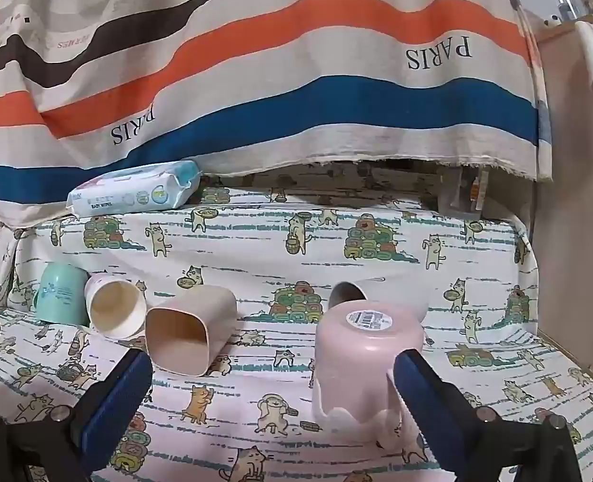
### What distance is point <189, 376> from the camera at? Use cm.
25cm.

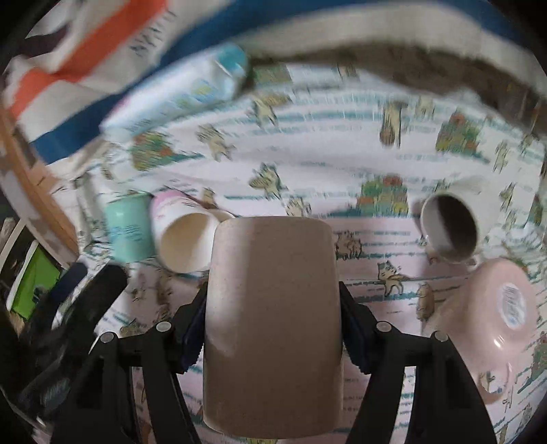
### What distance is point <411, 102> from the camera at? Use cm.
15cm.

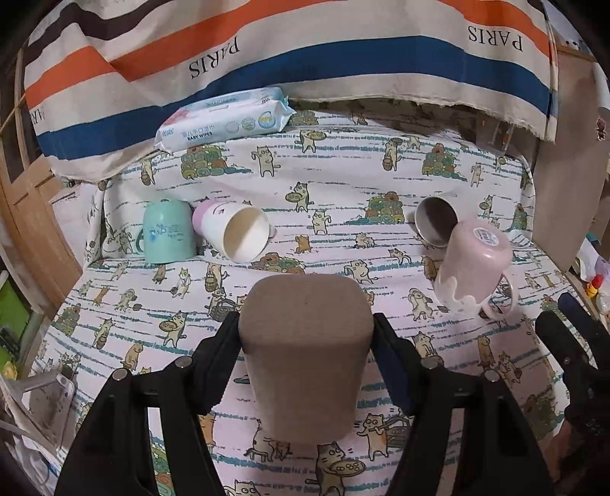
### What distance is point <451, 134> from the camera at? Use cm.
38cm.

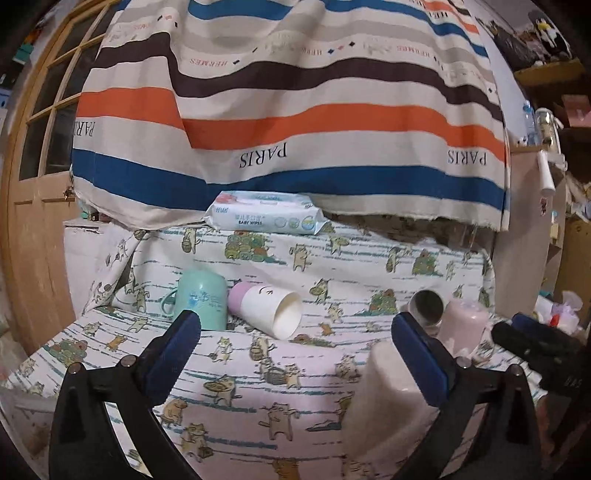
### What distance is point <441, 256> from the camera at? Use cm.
47cm.

